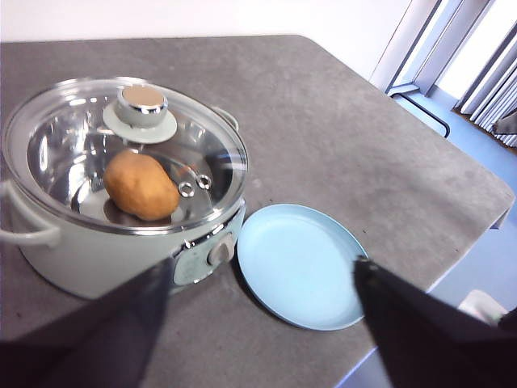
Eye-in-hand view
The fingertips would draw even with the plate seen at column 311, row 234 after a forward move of 38 cm.
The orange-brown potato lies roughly 29 cm from the fingertips.
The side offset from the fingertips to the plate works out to 7 cm to the right.
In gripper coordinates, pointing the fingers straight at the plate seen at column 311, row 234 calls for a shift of 7 cm to the right and 18 cm down.
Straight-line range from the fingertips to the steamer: 26 cm.
